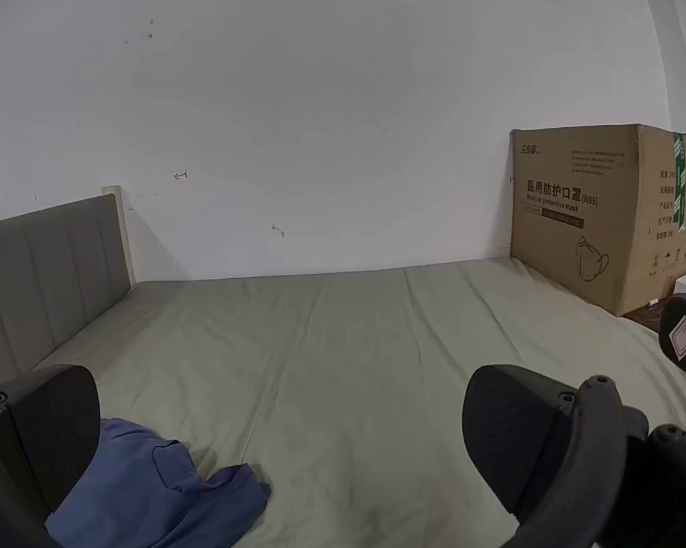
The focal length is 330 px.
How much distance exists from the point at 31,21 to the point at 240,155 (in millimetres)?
1195

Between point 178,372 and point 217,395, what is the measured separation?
0.12m

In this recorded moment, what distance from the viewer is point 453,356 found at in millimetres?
674

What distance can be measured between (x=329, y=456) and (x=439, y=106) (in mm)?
1103

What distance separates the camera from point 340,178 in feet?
3.57

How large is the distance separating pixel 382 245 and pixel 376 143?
36.5 centimetres

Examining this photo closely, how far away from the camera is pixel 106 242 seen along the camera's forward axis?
89.0 centimetres

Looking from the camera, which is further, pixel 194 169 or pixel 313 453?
pixel 194 169

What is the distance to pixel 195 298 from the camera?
38.40 inches

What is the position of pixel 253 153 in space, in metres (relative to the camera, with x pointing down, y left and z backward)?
(-0.406, 0.296, -1.018)

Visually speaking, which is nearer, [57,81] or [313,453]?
[313,453]

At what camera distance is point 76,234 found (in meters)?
0.72

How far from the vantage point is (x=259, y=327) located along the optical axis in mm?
810

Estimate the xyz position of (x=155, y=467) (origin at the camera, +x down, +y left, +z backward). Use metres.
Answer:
(0.292, 0.246, -0.368)

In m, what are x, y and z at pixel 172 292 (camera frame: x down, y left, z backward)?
(0.080, 0.569, -1.006)

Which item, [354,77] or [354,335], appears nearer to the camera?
[354,335]

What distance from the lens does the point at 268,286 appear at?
1069 mm

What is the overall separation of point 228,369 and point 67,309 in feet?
1.66

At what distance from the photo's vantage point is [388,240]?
46.74 inches

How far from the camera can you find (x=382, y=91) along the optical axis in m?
1.00

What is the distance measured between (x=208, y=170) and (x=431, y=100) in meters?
0.84
